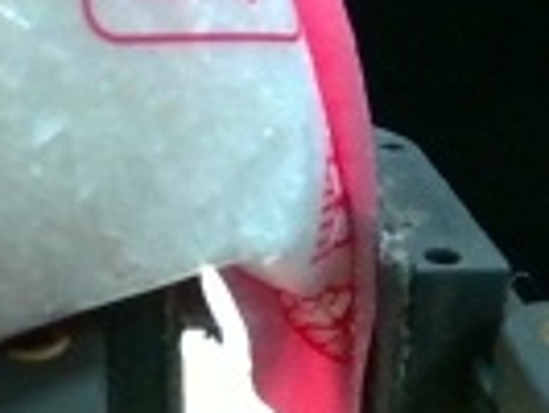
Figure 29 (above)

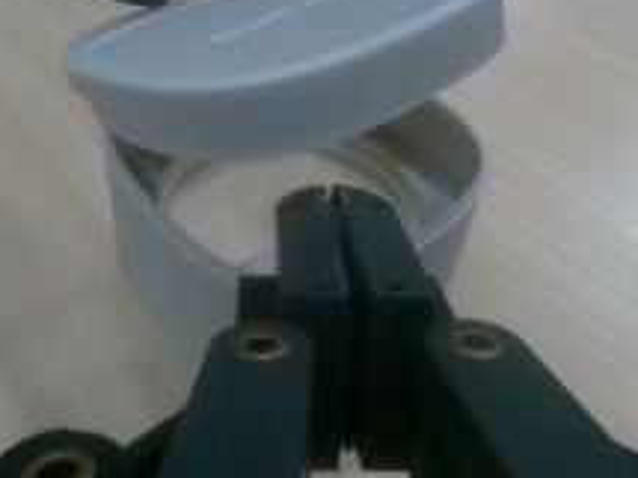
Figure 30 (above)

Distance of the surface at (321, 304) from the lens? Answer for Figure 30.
0.079 metres.
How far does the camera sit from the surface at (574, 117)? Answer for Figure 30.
The camera is 0.334 metres from the surface at (574, 117).
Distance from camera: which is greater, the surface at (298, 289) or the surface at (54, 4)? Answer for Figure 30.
The surface at (54, 4), I'd say.
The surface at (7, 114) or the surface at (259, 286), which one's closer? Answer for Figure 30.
the surface at (259, 286)
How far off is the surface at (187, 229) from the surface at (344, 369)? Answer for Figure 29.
I get 0.024 metres.
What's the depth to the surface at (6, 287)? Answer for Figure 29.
Around 0.069 metres.
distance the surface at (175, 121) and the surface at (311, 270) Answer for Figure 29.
roughly 0.020 metres
